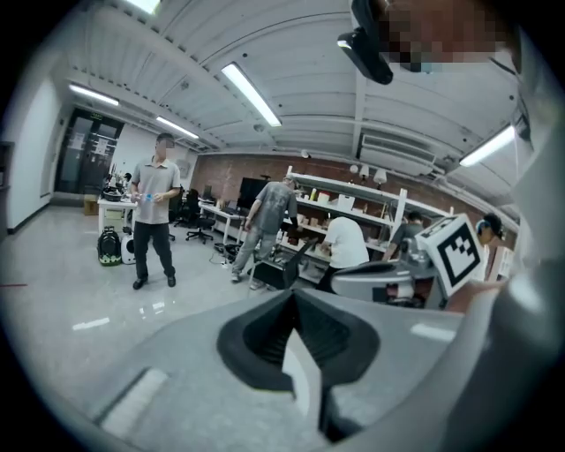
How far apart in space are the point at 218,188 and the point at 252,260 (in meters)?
2.514

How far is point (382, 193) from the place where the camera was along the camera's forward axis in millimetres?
1692

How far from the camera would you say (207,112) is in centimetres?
203.3

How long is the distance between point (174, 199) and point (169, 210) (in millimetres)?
302

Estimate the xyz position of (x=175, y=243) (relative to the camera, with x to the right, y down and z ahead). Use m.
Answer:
(-2.076, 0.350, 2.057)

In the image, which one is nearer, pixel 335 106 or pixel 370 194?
pixel 335 106

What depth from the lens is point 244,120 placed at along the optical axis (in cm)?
212.1

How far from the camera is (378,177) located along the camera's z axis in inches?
68.72

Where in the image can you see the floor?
(62, 304)

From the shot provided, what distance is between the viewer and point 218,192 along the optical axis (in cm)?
362.3

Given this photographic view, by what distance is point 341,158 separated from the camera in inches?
93.31

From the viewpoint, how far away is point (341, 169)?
2.481 meters

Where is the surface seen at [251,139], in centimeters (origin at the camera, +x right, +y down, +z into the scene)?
(-91.5, -220.4, 306.6)

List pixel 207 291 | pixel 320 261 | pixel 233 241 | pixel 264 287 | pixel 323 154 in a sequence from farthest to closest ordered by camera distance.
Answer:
pixel 233 241
pixel 323 154
pixel 320 261
pixel 264 287
pixel 207 291

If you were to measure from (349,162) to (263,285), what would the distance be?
106.70 inches

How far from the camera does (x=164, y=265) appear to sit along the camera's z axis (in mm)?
1127

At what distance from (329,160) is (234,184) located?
98.32 inches

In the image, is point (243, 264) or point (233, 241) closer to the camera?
point (243, 264)
